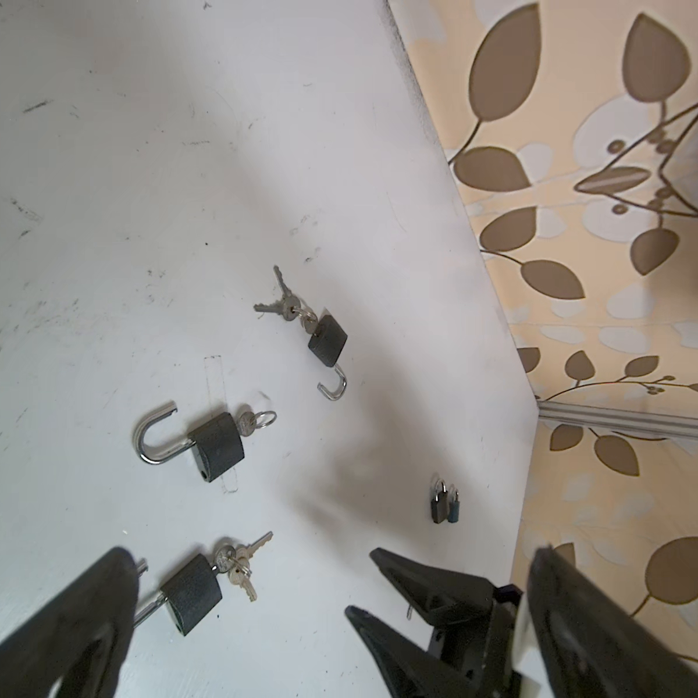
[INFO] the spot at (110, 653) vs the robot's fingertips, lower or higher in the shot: lower
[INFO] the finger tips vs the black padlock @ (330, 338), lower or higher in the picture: lower
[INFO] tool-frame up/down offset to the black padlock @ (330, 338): 5 centimetres down
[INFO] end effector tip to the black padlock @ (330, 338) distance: 24 centimetres
